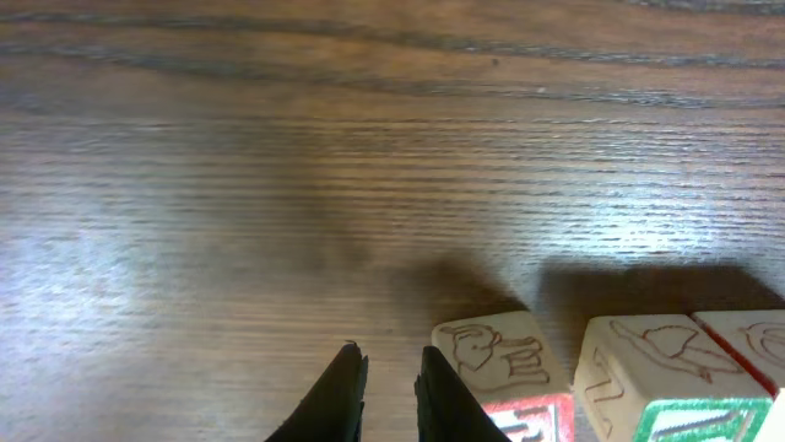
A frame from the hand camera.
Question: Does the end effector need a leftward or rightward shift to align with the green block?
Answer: right

